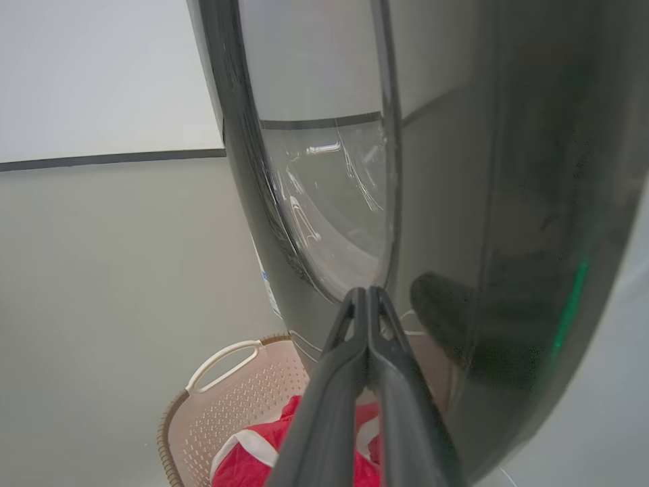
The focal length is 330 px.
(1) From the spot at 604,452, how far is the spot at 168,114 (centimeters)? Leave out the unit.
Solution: 172.4
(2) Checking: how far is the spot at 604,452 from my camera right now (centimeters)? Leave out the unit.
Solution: 20.6
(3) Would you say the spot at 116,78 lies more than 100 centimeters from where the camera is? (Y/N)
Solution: Y
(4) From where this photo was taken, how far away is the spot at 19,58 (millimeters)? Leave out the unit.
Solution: 1418
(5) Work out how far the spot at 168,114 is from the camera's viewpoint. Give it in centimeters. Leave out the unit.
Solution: 150.7
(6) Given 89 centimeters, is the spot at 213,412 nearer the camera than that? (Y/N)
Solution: Y
